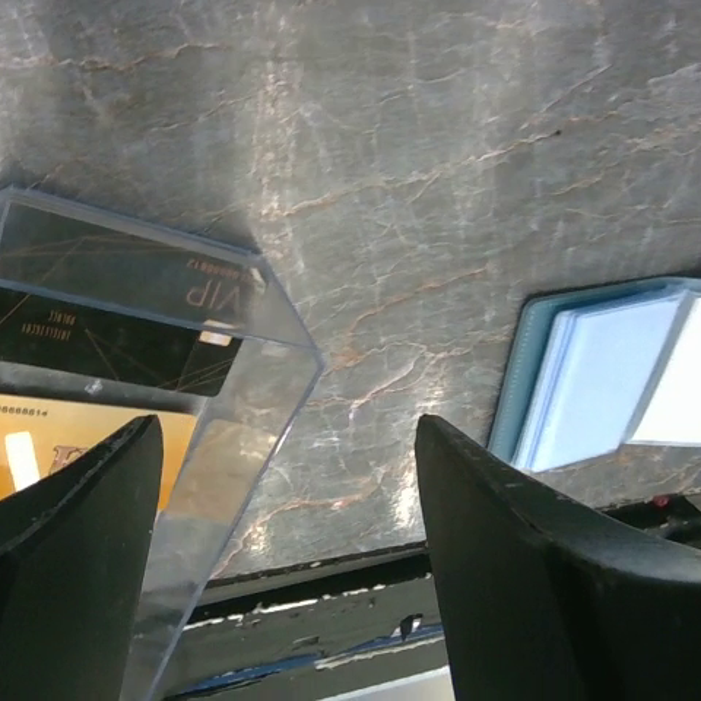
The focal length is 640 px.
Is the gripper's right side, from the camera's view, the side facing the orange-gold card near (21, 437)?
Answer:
no
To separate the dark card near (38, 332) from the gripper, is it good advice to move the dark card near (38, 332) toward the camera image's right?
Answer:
no
